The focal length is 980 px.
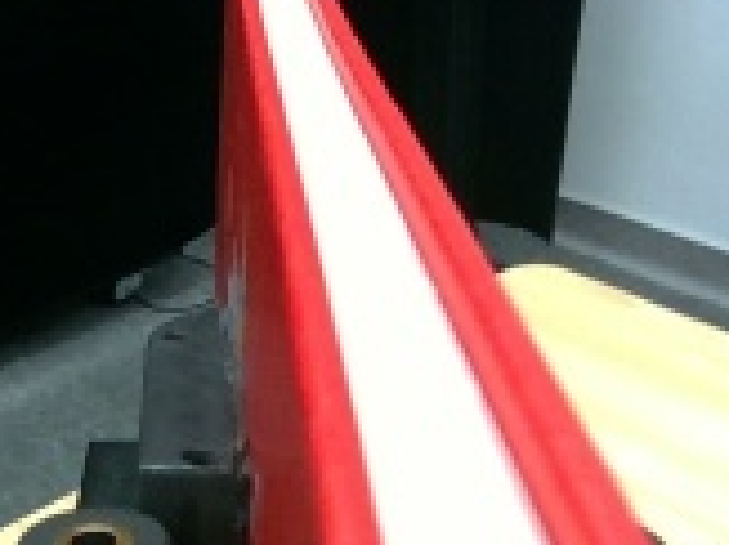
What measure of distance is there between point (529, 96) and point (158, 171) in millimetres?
587

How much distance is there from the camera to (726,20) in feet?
5.21

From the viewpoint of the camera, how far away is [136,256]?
62.90 inches

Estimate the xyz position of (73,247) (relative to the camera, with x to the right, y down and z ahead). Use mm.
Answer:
(-461, -40, 1492)

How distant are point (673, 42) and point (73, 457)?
1.14 metres

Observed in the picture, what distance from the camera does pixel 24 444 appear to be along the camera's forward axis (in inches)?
54.55

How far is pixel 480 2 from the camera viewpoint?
152.2 centimetres

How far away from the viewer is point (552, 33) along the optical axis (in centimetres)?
149.3

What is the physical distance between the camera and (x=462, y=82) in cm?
156.3

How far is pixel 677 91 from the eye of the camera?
1691 mm

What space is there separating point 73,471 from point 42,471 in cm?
4.6

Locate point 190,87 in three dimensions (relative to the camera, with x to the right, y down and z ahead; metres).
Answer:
(-0.277, -0.290, 1.516)

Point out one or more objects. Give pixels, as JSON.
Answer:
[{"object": "white page block", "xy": [422, 529]}]

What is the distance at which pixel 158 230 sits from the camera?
1605 mm

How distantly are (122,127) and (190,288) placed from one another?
420mm
